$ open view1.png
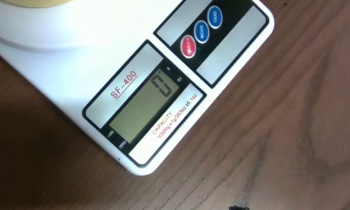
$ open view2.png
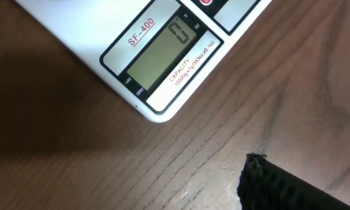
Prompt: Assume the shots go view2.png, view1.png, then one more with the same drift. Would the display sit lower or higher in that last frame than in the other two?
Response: lower

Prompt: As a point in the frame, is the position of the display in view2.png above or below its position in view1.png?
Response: above

